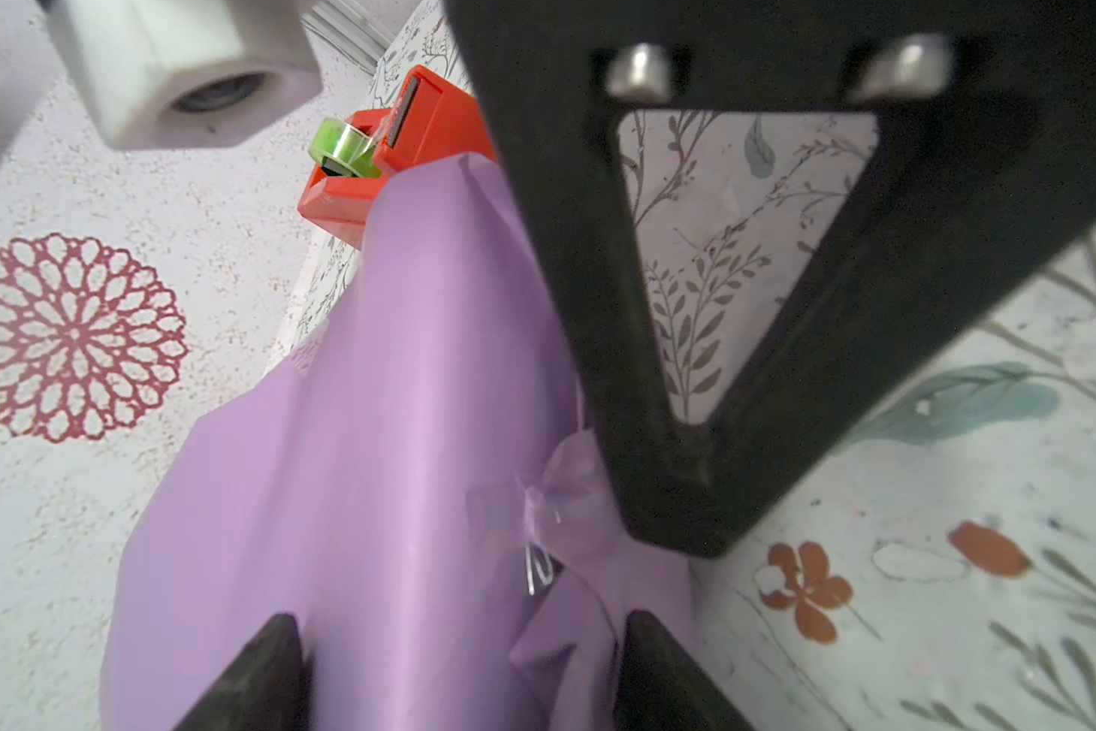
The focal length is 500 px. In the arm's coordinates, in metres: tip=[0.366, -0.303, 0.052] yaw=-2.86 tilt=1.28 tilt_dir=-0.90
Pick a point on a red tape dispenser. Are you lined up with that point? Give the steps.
Red tape dispenser: pixel (422, 131)
Where the gripper would land, going straight down: (476, 636)
Error right in the image ≈ -0.024 m
Error up in the image ≈ 0.177 m
Image right, in the arm's axes = (cos(yaw), sin(yaw)) = (cos(-2.86), sin(-2.86)) = (-0.961, -0.278)
Image up, in the arm's axes = (-sin(yaw), cos(yaw)) = (0.278, -0.961)
Move = error right × image right + error up × image up = -0.024 × (-0.961, -0.278) + 0.177 × (0.278, -0.961) = (0.072, -0.163) m
Goal = tip + move = (0.366, -0.303) + (0.072, -0.163) = (0.438, -0.466) m
Length of the move = √(0.072² + (-0.163)²) = 0.178 m
Lined up (within 0.02 m)? 0.178 ≥ 0.02, so no
